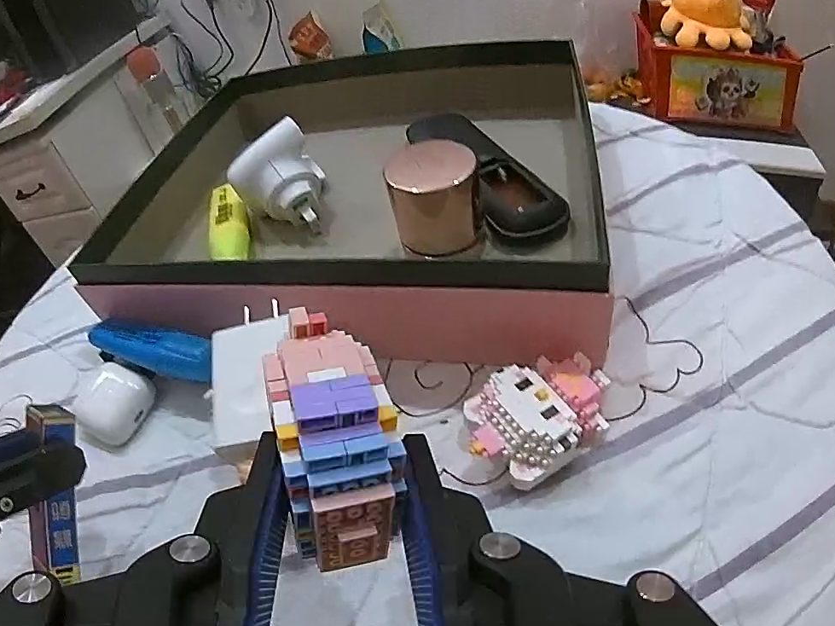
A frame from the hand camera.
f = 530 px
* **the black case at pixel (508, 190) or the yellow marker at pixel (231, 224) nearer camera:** The black case
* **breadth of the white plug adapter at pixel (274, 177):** 5.1 centimetres
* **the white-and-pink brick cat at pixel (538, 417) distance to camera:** 17.7 centimetres
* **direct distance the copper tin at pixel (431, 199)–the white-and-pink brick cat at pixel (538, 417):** 11.0 centimetres
